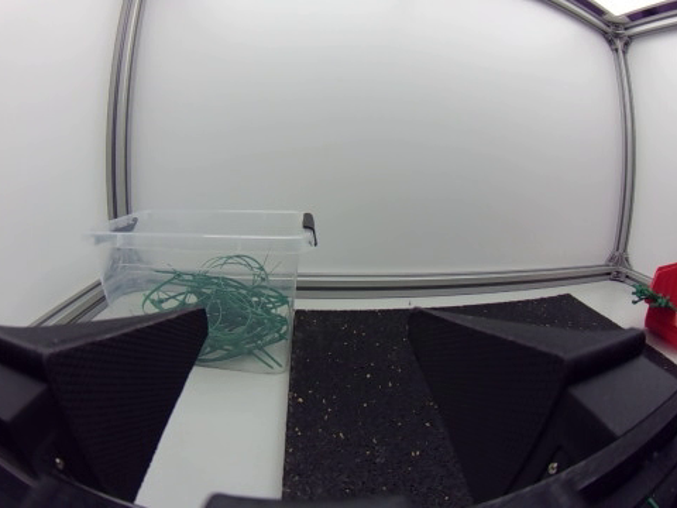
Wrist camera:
Compute the depth of point <332, 226> in camera coordinates. (Unit: centimetres) A rough figure will do. Just the number.
62
I want to know how far point <251, 107> is from the camera. (Unit: centimetres) A rough figure will do. Just the number.
54
Please report the distance between the lens and point <343, 323>. (Unit: centimetres) A rough figure will do. Just the number.
48
Point <336, 371> vs point <288, 112>, which is nearer the lens?
point <336, 371>
